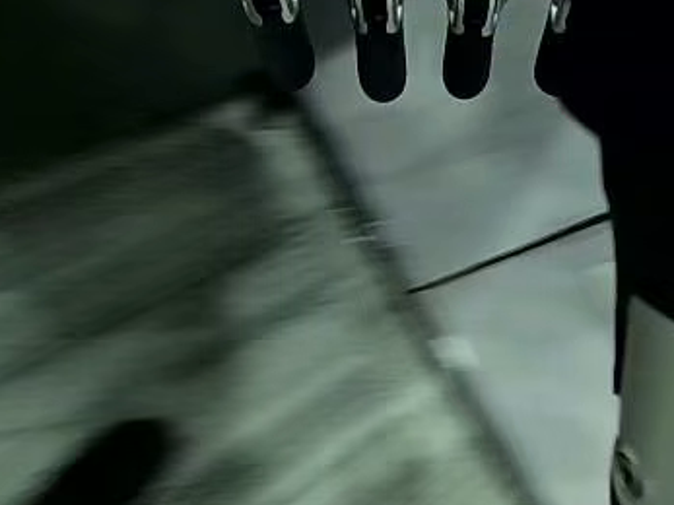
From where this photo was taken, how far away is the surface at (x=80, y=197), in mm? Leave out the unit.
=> 652
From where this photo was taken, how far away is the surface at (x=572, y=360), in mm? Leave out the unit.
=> 513
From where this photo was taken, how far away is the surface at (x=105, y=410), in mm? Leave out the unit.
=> 618
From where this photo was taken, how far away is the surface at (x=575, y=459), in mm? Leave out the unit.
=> 582
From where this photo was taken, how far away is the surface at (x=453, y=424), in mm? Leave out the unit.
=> 666
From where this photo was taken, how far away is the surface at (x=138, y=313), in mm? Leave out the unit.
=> 638
